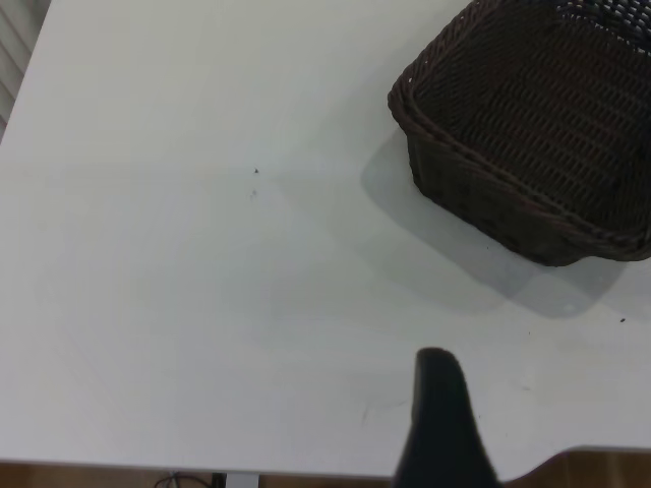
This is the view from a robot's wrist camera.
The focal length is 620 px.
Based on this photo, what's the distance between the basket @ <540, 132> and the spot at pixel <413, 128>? It's about 17.1 centimetres.
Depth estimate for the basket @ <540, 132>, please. The depth is 54.6 centimetres.
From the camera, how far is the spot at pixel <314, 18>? I'd estimate 64.0 centimetres.
